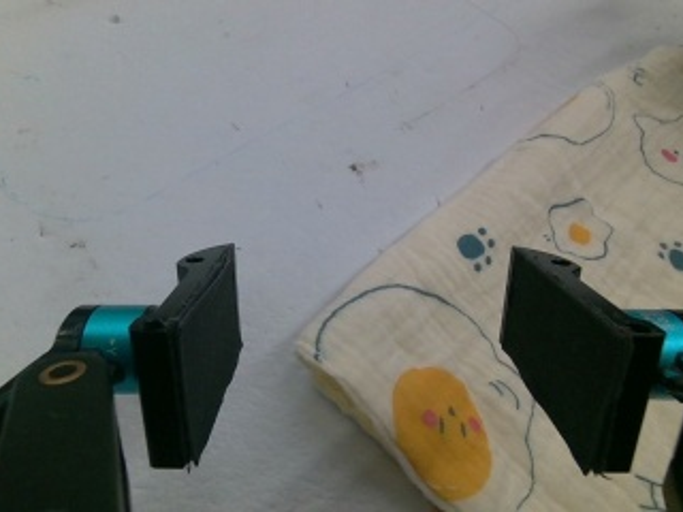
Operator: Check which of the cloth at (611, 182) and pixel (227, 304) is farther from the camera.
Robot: cloth at (611, 182)
